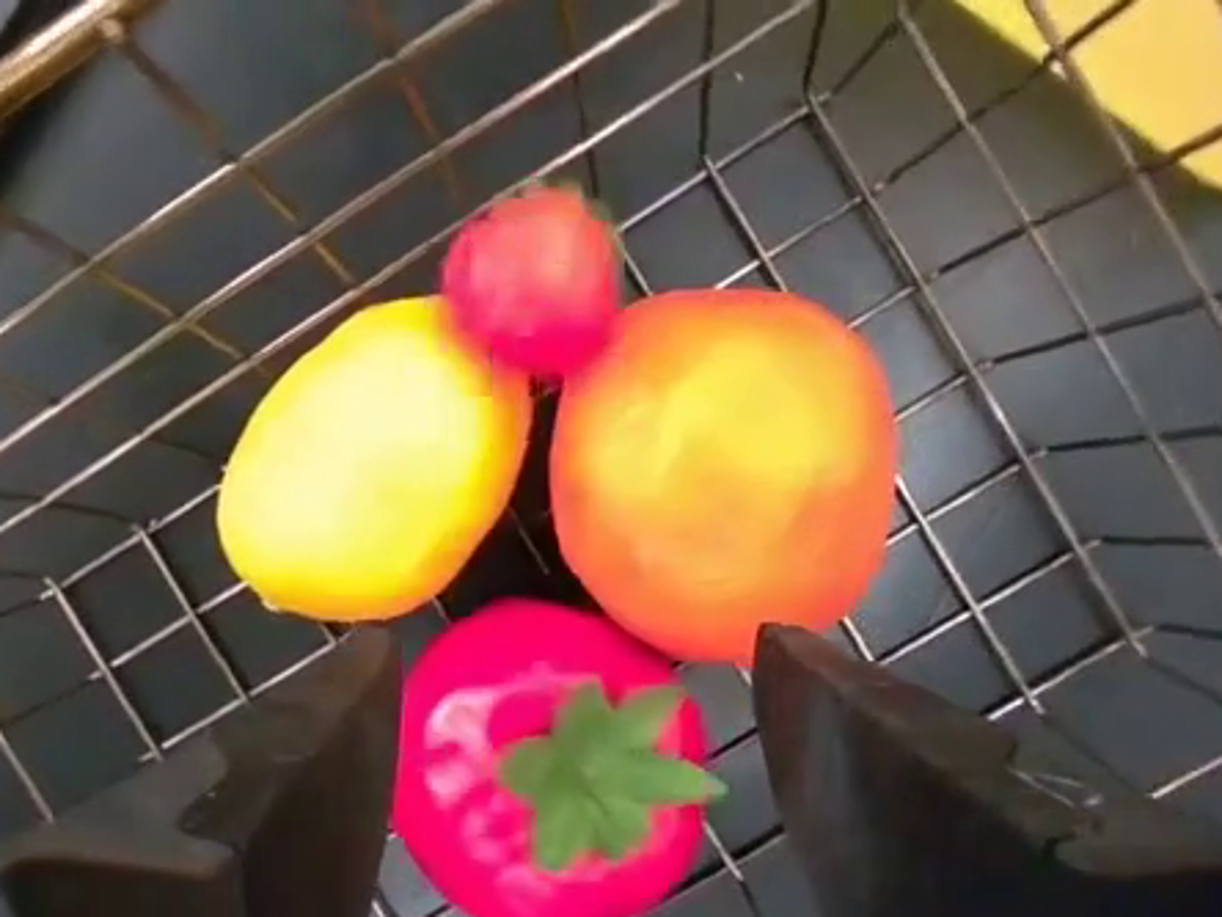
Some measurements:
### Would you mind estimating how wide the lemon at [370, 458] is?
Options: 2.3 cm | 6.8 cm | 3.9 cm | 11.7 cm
6.8 cm

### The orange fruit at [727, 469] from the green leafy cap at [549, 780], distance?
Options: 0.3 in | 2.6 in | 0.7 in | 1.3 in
2.6 in

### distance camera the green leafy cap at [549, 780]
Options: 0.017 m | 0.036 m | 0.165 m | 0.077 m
0.165 m

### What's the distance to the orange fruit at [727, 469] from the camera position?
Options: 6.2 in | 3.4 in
6.2 in

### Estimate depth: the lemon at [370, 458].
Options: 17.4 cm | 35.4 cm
17.4 cm

